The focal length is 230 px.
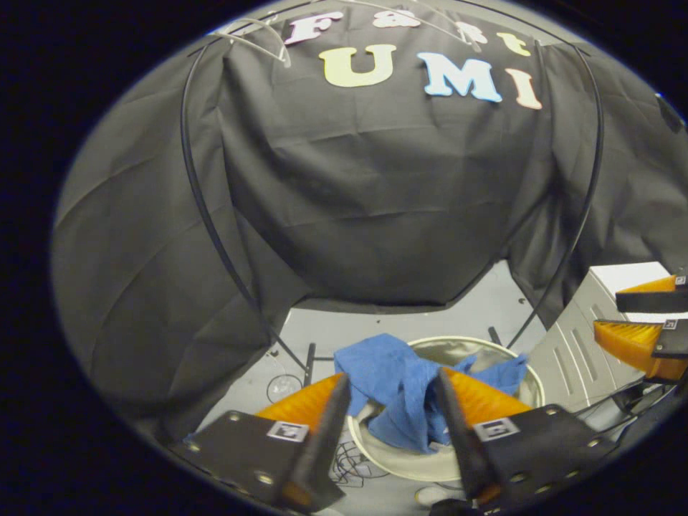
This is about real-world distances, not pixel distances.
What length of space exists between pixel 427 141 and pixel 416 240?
490 mm

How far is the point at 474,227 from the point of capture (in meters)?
0.922

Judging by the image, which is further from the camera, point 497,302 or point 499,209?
point 497,302

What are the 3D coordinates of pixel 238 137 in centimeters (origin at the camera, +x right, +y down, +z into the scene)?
(-51.1, -60.6, 83.0)

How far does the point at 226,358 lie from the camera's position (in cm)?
100.5

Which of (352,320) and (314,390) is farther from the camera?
(352,320)

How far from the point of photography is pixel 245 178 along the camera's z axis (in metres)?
0.937

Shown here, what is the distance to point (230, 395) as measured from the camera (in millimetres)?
1004

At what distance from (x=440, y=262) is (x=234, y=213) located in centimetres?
105.1

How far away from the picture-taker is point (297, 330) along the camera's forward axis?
1.247 m

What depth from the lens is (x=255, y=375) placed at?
1099 millimetres

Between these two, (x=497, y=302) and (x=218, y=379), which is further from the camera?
(x=497, y=302)

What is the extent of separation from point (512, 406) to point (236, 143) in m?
1.187

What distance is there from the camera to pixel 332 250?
1.086 metres

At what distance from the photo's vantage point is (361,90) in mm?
622

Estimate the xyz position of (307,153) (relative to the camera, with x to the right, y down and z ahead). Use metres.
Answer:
(-0.164, -0.470, 0.823)

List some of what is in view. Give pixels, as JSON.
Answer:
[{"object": "blue cloth", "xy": [393, 387]}]

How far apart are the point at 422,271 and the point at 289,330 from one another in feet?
2.743
